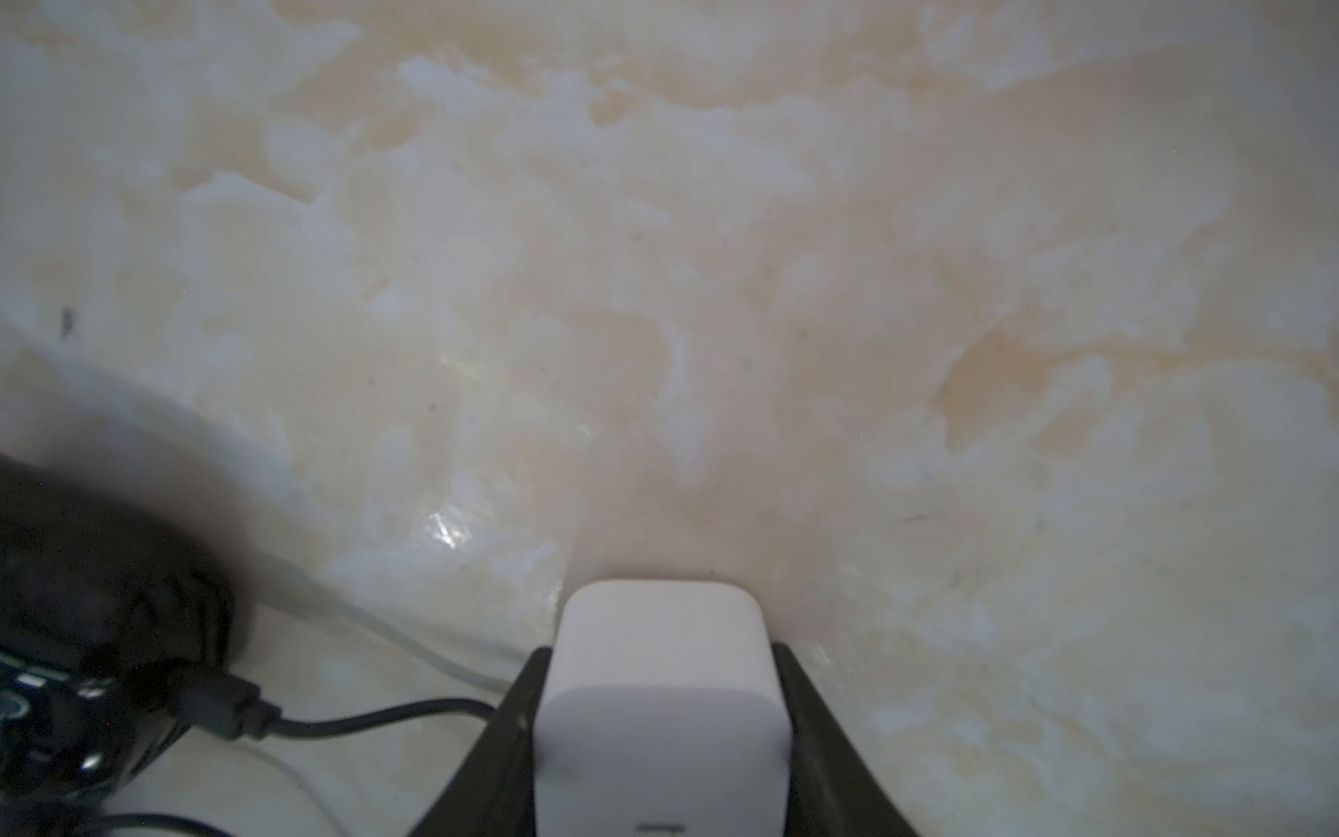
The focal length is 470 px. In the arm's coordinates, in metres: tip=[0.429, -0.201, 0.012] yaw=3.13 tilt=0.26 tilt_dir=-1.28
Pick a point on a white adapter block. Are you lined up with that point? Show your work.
White adapter block: pixel (659, 696)
Going straight down, the gripper lands at: (663, 673)
Gap right in the image ≈ 0.001 m
Gap up in the image ≈ 0.016 m (as if seen from straight overhead; perspective puts the point's pixel below the landing spot)
Image right, in the arm's axes = (cos(yaw), sin(yaw)) = (cos(3.13), sin(3.13)) = (-1.000, 0.012)
Image up, in the arm's axes = (-sin(yaw), cos(yaw)) = (-0.012, -1.000)
Move = gap right × image right + gap up × image up = 0.001 × (-1.000, 0.012) + 0.016 × (-0.012, -1.000) = (-0.001, -0.016) m
Target = tip + move = (0.429, -0.201) + (-0.001, -0.016) = (0.428, -0.217) m
Length of the move = √((-0.001)² + (-0.016)²) = 0.016 m
Lined up (within 0.02 m)? 0.016 < 0.02, so yes
